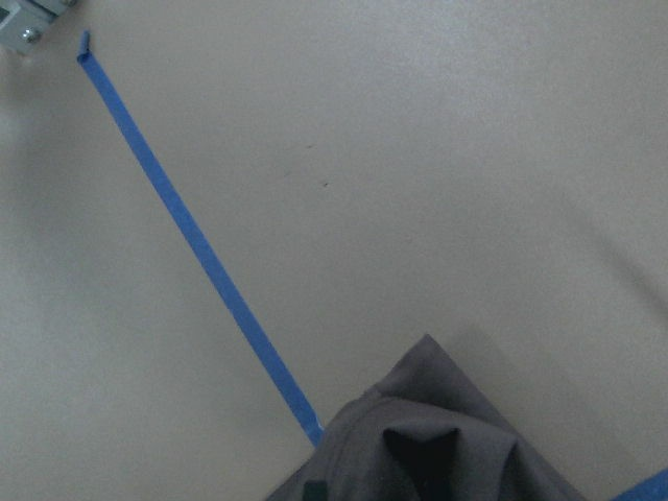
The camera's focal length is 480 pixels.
Depth of pixel (475, 75) from the viewer? Report lengths in millimeters. -> 220 mm.
Depth of pixel (590, 275) from the viewer? Report lengths in millimeters. -> 201 mm.
Depth of pixel (19, 206) from the viewer? Report lengths in millimeters. -> 297 mm.
Depth of pixel (353, 148) from the viewer? Report lengths in millimeters. -> 236 mm.
Depth of pixel (2, 348) from the viewer? Report lengths in millimeters. -> 294 mm.
Depth of pixel (317, 413) from the viewer? Report lengths in millimeters. -> 233 mm.
